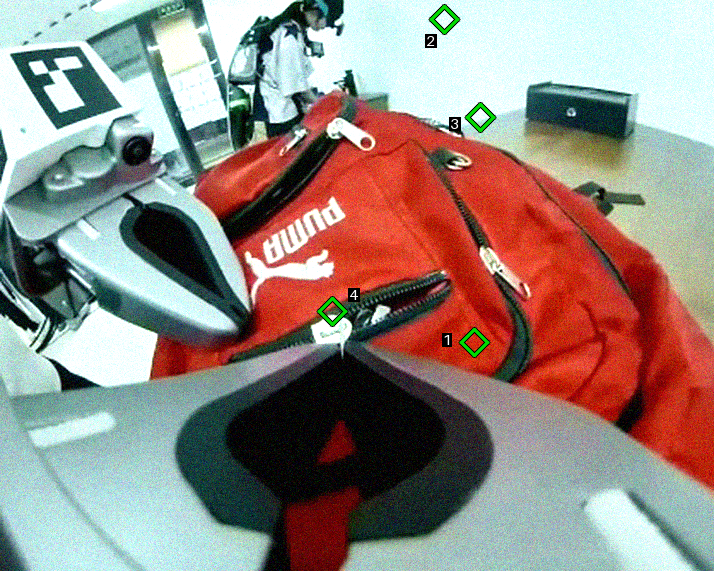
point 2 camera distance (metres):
0.646
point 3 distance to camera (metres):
0.822
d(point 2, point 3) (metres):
0.430
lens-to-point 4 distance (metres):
0.140
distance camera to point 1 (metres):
0.143
